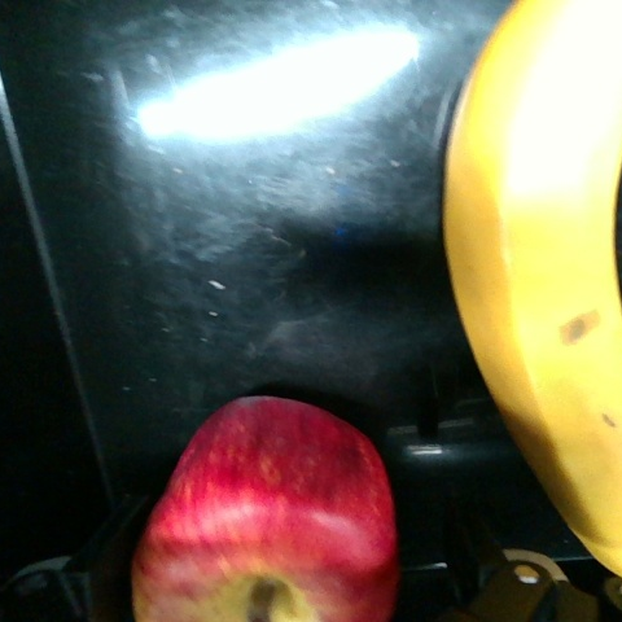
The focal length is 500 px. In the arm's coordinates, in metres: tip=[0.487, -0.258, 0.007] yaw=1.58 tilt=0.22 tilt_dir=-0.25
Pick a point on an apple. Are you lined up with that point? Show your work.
Apple: at (267, 515)
Spot straight below the gripper: (301, 506)
Offset right in the picture ≈ -0.003 m
Offset up in the picture ≈ 0.027 m
Picture right, in the arm's axes = (cos(yaw), sin(yaw)) = (cos(1.58), sin(1.58)) = (-0.009, 1.000)
Picture up, in the arm's axes = (-sin(yaw), cos(yaw)) = (-1.000, -0.009)
Move = offset right × picture right + offset up × picture up = -0.003 × (-0.009, 1.000) + 0.027 × (-1.000, -0.009) = (-0.027, -0.003) m
Goal = tip + move = (0.487, -0.258) + (-0.027, -0.003) = (0.460, -0.261) m
Distance to move = √((-0.027)² + (-0.003)²) = 0.027 m
Lined up (within 0.02 m)? 0.027 ≥ 0.02, so no
